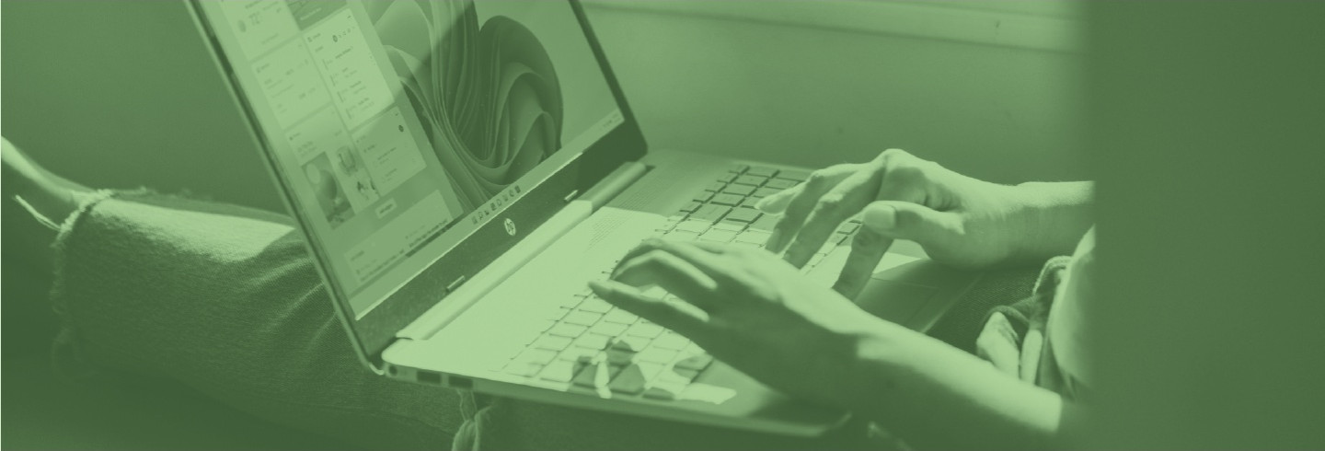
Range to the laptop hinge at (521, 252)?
~134 centimeters.
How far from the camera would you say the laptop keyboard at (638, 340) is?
~120 centimeters.
